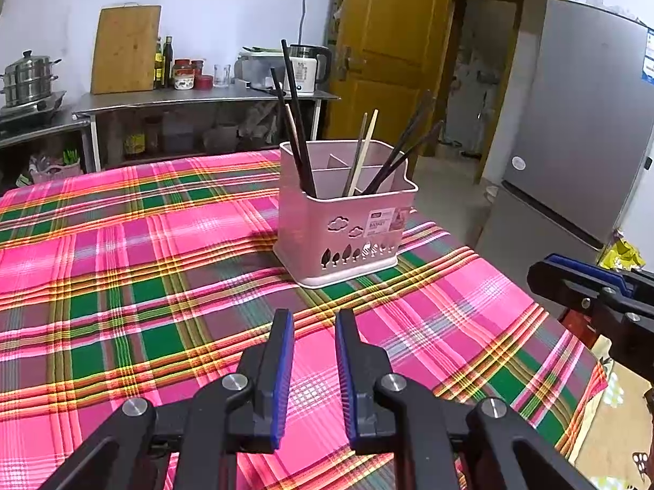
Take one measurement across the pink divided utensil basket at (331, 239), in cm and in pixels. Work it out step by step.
True size ≈ 15.3 cm
Edge pixels: (279, 210), (406, 218)
Size in the image = sqrt((406 - 279)^2 + (218 - 210)^2) = 127 px
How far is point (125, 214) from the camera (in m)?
0.440
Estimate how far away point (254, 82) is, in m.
1.512
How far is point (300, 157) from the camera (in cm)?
31.1
